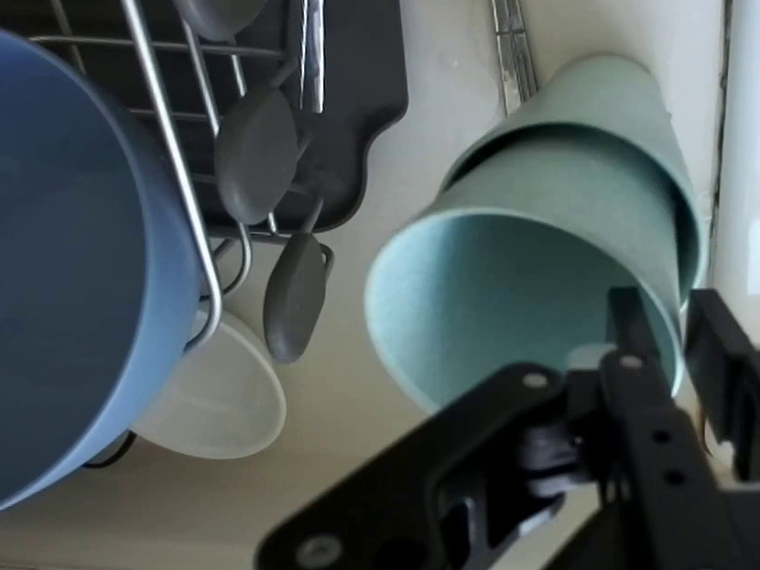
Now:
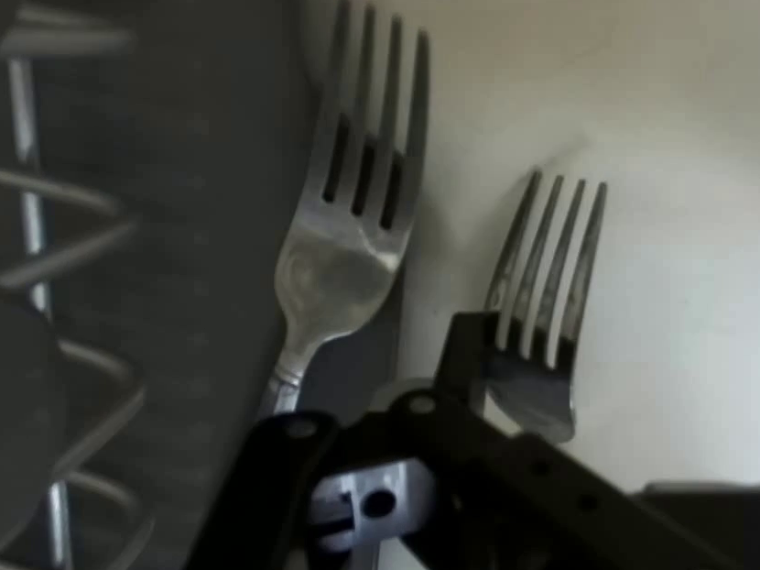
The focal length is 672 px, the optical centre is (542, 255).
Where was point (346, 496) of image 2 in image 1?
on the gripper
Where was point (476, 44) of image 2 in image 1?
out of view
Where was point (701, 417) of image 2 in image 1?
out of view
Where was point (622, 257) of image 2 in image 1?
out of view
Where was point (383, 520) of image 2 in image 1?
on the gripper
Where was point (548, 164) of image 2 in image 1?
out of view
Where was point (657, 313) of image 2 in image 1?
out of view
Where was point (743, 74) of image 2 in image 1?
out of view
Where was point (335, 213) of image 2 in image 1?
out of view
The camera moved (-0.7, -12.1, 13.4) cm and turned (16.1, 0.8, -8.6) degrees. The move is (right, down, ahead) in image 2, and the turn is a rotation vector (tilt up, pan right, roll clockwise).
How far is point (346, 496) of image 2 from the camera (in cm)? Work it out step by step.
Match in image 1: it moves with the camera, so can't triangulate
Estimated depth ≈ 11.0 cm
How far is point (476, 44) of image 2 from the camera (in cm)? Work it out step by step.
Match in image 1: out of view, so can't triangulate
Estimated depth ≈ 14.5 cm
